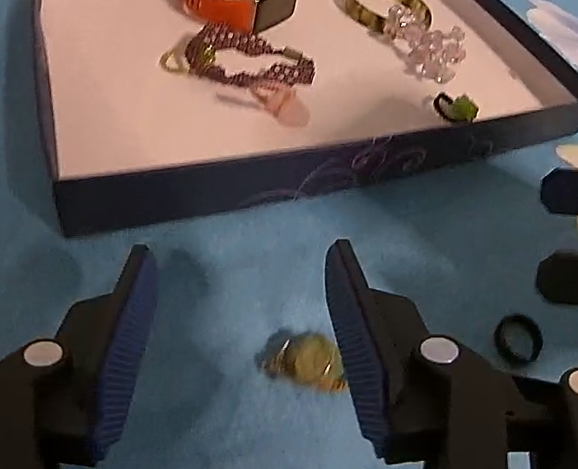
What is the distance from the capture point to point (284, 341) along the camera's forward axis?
0.16 meters

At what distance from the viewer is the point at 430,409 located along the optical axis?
7.7 cm

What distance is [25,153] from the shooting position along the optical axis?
0.18 metres

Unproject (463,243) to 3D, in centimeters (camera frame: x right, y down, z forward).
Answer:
(7.5, 0.6, 20.9)

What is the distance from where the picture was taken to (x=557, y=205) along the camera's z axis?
0.588 feet

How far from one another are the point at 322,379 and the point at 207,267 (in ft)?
0.18

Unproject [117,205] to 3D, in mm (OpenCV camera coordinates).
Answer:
(-56, -8, 160)

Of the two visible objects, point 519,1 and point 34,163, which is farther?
point 519,1

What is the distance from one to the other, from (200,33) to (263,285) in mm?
132

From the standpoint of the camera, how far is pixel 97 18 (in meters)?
0.24

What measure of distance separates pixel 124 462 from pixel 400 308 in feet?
0.29

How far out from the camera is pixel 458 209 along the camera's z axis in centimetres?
22.0

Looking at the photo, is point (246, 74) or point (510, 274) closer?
point (510, 274)

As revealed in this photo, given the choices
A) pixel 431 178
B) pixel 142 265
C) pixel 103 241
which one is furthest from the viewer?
pixel 431 178

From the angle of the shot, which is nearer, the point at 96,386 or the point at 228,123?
the point at 96,386

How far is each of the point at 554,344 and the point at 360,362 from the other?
138 millimetres

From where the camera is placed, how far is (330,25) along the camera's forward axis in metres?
0.28

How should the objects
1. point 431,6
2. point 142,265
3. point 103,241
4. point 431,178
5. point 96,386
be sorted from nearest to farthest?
point 96,386
point 142,265
point 103,241
point 431,178
point 431,6

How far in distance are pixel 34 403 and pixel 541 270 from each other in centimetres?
13.9

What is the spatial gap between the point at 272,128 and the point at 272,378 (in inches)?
4.44

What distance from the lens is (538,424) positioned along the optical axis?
0.07 m

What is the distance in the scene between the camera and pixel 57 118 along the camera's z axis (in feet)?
0.63

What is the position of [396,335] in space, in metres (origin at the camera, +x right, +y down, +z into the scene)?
(0.020, 0.019, 0.092)
